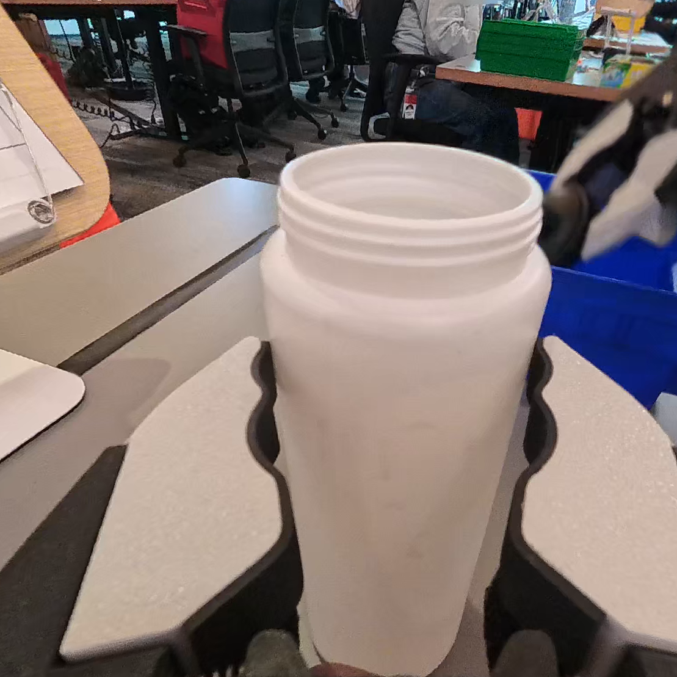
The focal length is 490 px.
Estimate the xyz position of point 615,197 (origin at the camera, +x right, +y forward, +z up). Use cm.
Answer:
(18.1, 30.1, 9.1)

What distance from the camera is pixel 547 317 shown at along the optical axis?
12.60 inches

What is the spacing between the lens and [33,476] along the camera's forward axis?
0.307 m

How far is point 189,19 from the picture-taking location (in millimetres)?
2700

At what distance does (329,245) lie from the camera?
9.7 cm

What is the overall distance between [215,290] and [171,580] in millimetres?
439

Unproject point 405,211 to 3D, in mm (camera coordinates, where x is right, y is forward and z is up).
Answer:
(19, 131, 33)

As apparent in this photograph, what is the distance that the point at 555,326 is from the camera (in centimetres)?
32.2

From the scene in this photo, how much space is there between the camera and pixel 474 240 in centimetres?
9.0

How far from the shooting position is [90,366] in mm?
395

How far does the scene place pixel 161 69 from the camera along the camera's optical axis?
319.6cm

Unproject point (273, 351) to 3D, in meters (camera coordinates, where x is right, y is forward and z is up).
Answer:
(-0.014, 0.124, -0.004)

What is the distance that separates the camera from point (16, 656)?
0.201 ft
